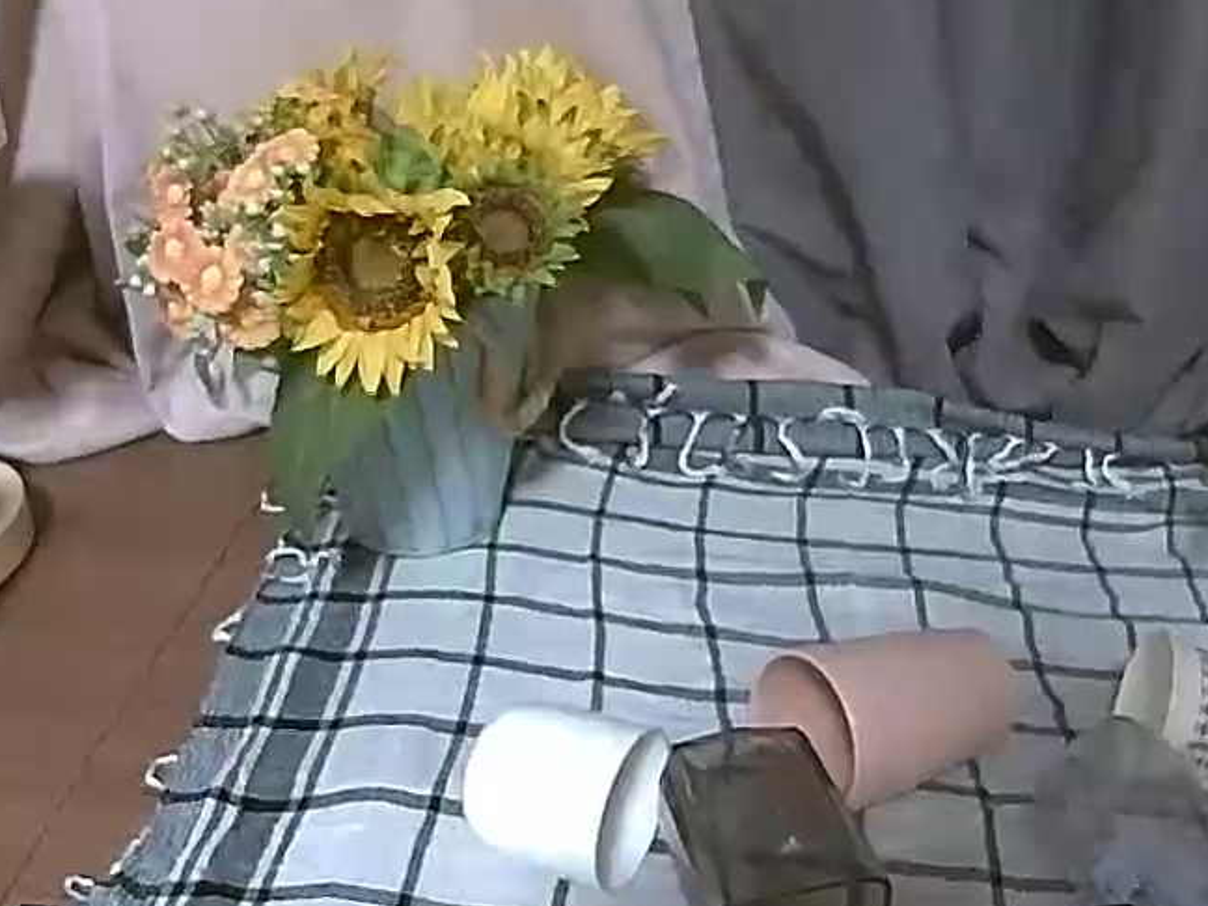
In reality, the pink cup at column 882, row 707 is 67 mm wide.
Measured across, the white cup at column 562, row 791 comes to 78 mm.
In camera coordinates, the white cup at column 562, row 791 has a depth of 420 mm.
